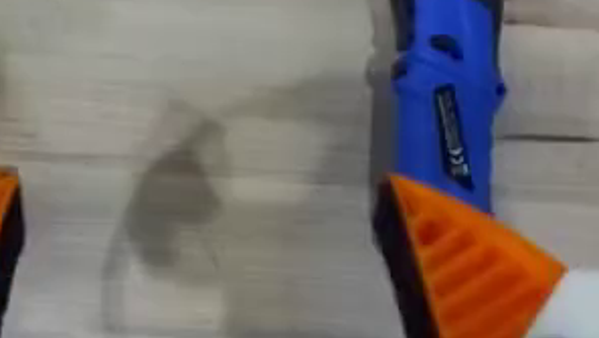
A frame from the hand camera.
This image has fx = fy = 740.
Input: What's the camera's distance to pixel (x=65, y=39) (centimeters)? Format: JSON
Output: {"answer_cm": 38.7}
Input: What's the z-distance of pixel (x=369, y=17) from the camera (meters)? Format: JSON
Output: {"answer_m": 0.402}
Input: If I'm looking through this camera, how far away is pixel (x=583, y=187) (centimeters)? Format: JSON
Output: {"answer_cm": 41.6}
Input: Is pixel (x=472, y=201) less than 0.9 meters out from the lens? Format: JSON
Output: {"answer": true}
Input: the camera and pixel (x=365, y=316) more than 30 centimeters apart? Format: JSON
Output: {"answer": true}
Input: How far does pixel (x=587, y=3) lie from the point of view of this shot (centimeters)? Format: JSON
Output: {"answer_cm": 41.3}
